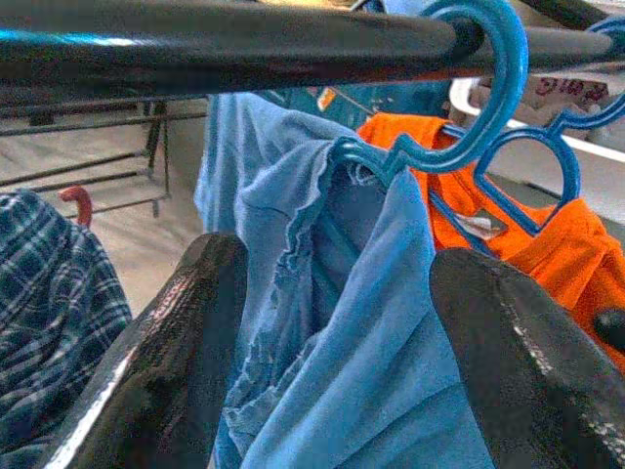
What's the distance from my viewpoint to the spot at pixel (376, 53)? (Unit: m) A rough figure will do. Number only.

0.10

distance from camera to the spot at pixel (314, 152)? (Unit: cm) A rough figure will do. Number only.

22

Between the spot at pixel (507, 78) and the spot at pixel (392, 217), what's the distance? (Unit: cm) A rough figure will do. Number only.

6

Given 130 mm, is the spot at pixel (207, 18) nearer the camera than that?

Yes

